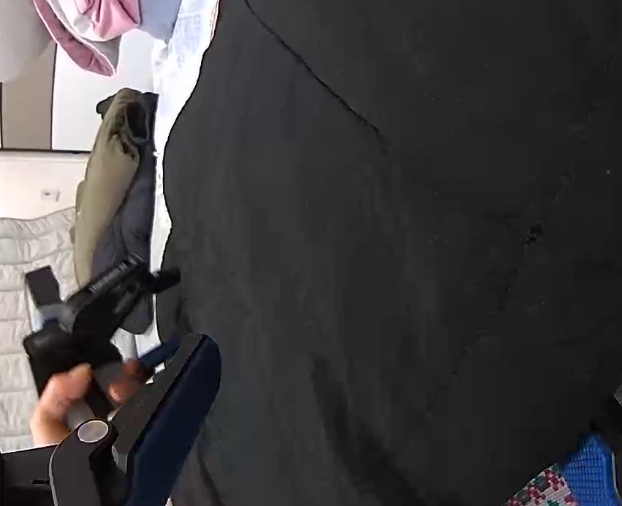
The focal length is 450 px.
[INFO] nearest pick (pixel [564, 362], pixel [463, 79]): Pixel [564, 362]
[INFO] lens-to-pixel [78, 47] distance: 61 centimetres
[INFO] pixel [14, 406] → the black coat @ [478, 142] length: 133 centimetres
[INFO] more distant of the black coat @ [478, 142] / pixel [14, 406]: Pixel [14, 406]
